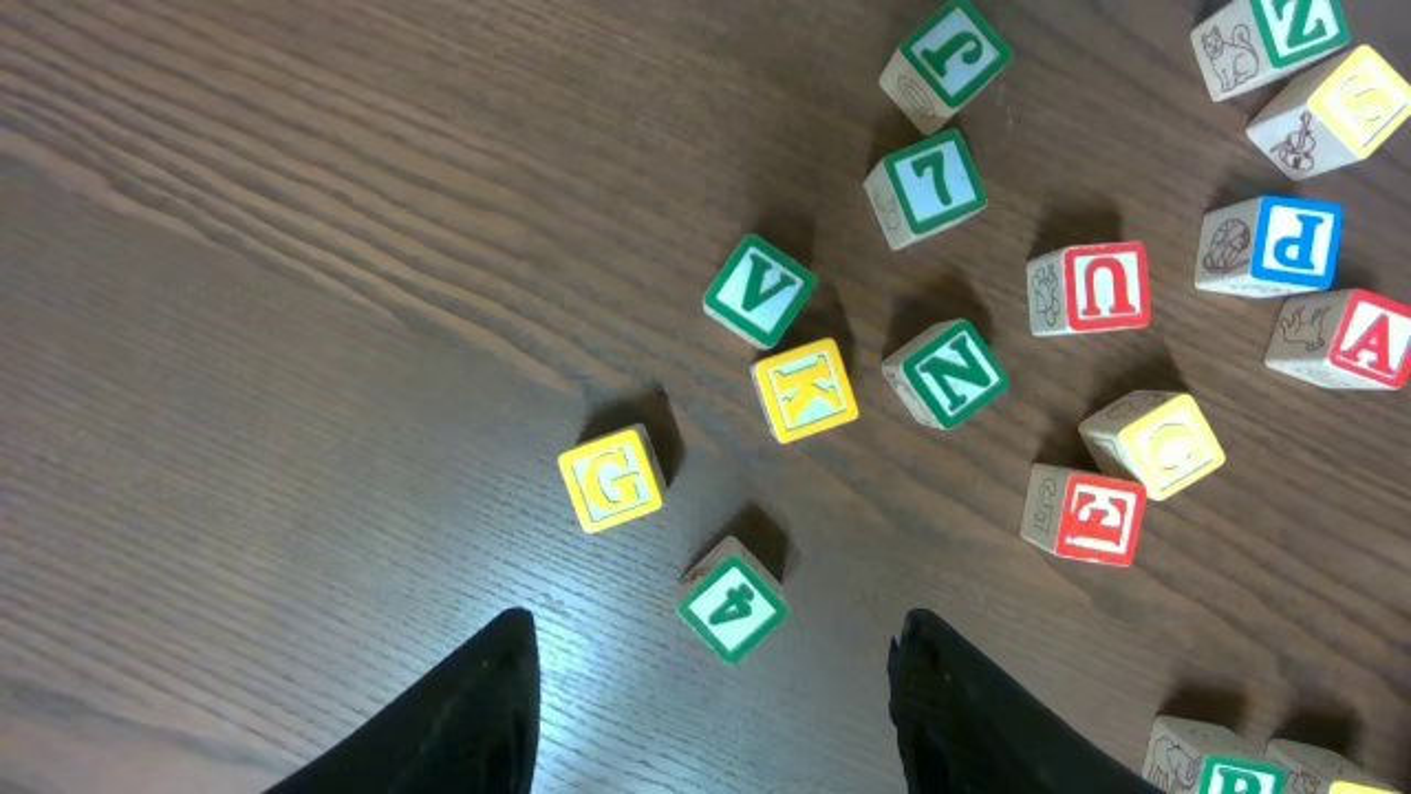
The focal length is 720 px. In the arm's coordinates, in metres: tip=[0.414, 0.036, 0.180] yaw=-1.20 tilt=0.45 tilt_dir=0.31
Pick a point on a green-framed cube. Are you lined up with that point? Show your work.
Green-framed cube: pixel (761, 287)
Spot straight below the gripper: (694, 481)
Gap right in the picture ~ 0.023 m
Gap up in the picture ~ 0.072 m
Picture right, in the arm's axes = (cos(yaw), sin(yaw)) = (cos(-1.20), sin(-1.20)) = (0.362, -0.932)
Picture up, in the arm's axes = (-sin(yaw), cos(yaw)) = (0.932, 0.362)
Move = gap right * picture right + gap up * picture up = 0.023 * (0.362, -0.932) + 0.072 * (0.932, 0.362) = (0.075, 0.005) m
Goal = tip + move = (0.414, 0.036) + (0.075, 0.005) = (0.489, 0.041) m
Distance to move = sqrt(0.075**2 + 0.005**2) = 0.075 m
Lined up (within 0.02 m)? 0.075 >= 0.02, so no
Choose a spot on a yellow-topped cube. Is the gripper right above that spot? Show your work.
Yellow-topped cube: pixel (801, 376)
Spot straight below the gripper: (694, 481)
Gap right in the picture ~ 0.037 m
Gap up in the picture ~ 0.041 m
Picture right, in the arm's axes = (cos(yaw), sin(yaw)) = (cos(-1.20), sin(-1.20)) = (0.362, -0.932)
Picture up, in the arm's axes = (-sin(yaw), cos(yaw)) = (0.932, 0.362)
Move = gap right * picture right + gap up * picture up = 0.037 * (0.362, -0.932) + 0.041 * (0.932, 0.362) = (0.052, -0.020) m
Goal = tip + move = (0.414, 0.036) + (0.052, -0.020) = (0.466, 0.016) m
Distance to move = sqrt(0.052**2 + (-0.020)**2) = 0.056 m
Lined up (within 0.02 m)? 0.056 >= 0.02, so no
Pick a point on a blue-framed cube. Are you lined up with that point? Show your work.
Blue-framed cube: pixel (1271, 239)
Spot straight below the gripper: (694, 481)
Gap right in the picture ~ 0.203 m
Gap up in the picture ~ 0.091 m
Picture right, in the arm's axes = (cos(yaw), sin(yaw)) = (cos(-1.20), sin(-1.20)) = (0.362, -0.932)
Picture up, in the arm's axes = (-sin(yaw), cos(yaw)) = (0.932, 0.362)
Move = gap right * picture right + gap up * picture up = 0.203 * (0.362, -0.932) + 0.091 * (0.932, 0.362) = (0.158, -0.156) m
Goal = tip + move = (0.414, 0.036) + (0.158, -0.156) = (0.572, -0.120) m
Distance to move = sqrt(0.158**2 + (-0.156)**2) = 0.222 m
Lined up (within 0.02 m)? 0.222 >= 0.02, so no
